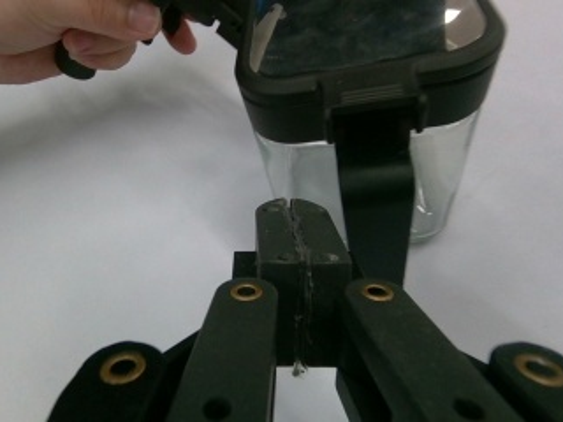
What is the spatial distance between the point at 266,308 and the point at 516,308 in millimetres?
118

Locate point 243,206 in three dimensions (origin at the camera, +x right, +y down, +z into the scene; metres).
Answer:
(-0.019, -0.002, 0.194)

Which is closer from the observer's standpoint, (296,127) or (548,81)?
(296,127)

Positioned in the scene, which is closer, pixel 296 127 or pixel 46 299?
pixel 296 127

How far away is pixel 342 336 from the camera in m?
0.075

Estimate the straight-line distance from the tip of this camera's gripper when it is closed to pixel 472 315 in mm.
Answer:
81

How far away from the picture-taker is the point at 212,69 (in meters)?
0.276

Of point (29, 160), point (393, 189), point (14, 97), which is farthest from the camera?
point (14, 97)

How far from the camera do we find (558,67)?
21.2cm

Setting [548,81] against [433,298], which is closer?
[433,298]

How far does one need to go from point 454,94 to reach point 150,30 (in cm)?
14.0

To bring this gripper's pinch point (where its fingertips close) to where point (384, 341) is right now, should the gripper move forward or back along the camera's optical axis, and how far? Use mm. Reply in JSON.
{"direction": "back", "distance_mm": 54}

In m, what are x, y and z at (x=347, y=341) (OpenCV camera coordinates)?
(0.012, 0.025, 0.072)

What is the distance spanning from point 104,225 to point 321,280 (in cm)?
16.5

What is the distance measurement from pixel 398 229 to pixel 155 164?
0.565ft

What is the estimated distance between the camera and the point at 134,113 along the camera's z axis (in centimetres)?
26.2

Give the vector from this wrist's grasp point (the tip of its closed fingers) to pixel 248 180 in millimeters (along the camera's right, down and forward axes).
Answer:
(-19, -23, 91)

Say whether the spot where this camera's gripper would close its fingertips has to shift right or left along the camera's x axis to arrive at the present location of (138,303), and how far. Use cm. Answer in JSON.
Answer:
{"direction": "left", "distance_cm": 6.7}

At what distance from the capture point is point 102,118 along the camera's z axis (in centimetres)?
26.5

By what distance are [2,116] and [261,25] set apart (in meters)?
0.280

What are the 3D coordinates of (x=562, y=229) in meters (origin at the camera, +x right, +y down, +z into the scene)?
(0.111, 0.007, 0.157)

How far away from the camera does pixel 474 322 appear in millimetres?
142

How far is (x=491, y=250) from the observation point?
0.516 ft

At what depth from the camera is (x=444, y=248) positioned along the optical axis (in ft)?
0.530

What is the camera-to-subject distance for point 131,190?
0.708ft

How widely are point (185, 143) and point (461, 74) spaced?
0.169m

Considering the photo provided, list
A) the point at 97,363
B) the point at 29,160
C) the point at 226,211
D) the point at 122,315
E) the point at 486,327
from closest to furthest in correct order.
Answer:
the point at 97,363 → the point at 486,327 → the point at 122,315 → the point at 226,211 → the point at 29,160
